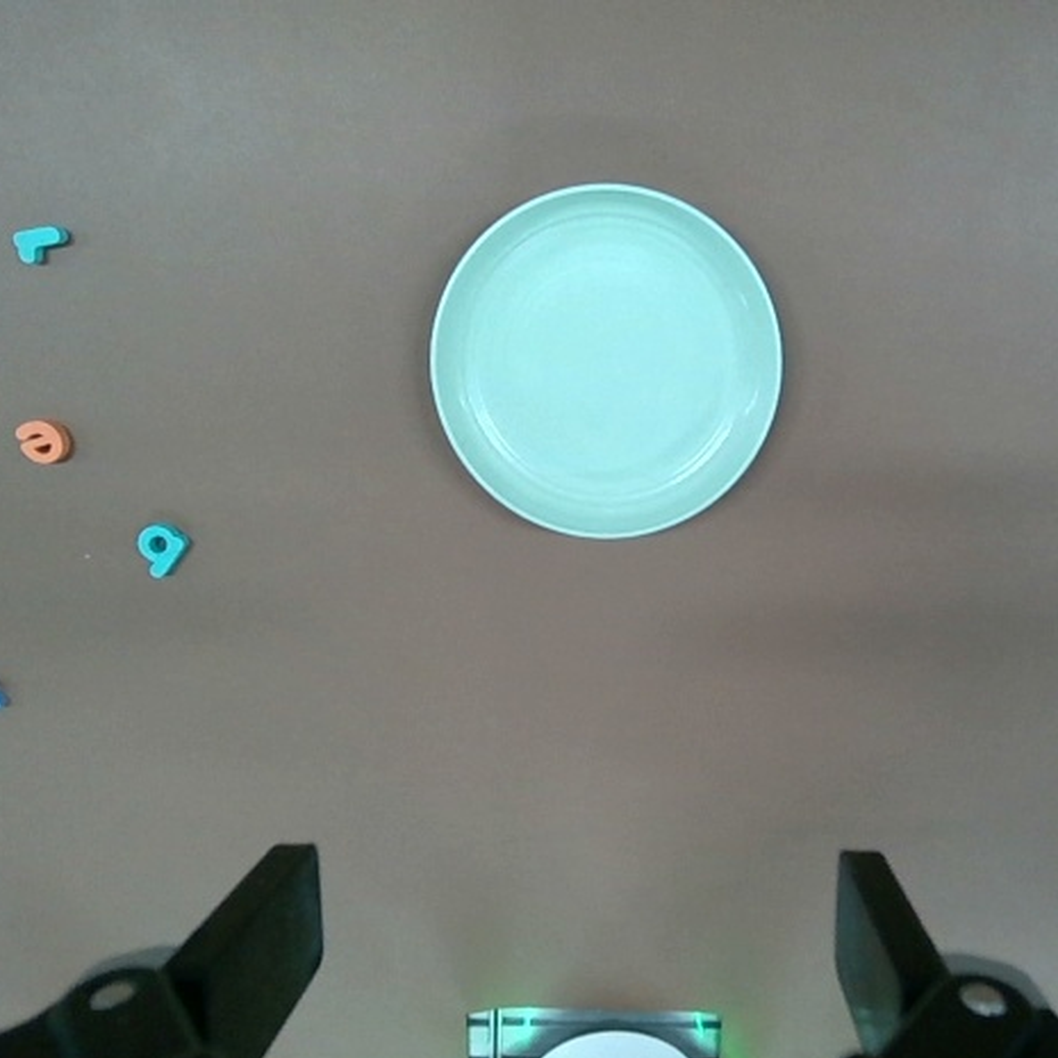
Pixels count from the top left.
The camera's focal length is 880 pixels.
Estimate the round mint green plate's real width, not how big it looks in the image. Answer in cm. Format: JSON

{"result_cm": 19.7}

